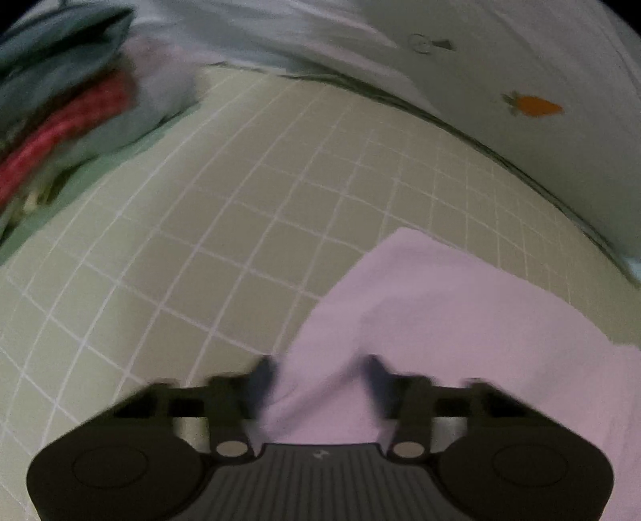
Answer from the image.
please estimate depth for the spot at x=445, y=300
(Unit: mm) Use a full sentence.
The estimated depth of the spot at x=445, y=300 from the camera is 192 mm.

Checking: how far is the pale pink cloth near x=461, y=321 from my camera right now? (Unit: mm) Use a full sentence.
From where the picture was taken, the pale pink cloth near x=461, y=321 is about 186 mm away.

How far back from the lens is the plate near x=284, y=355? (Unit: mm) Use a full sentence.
This image doesn't seem to have a plate in it.

